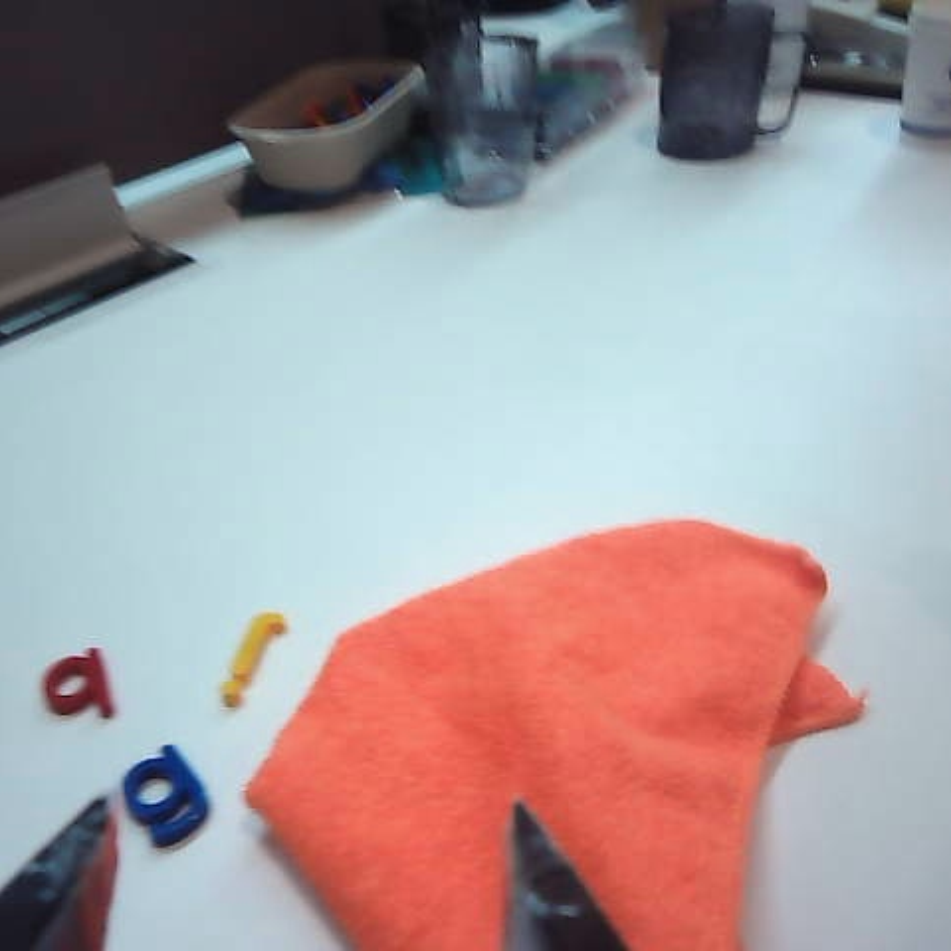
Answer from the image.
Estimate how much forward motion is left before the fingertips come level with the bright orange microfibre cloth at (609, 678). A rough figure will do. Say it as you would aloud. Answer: sixteen centimetres
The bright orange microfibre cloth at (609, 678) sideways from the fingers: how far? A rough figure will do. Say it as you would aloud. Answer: right: eight centimetres
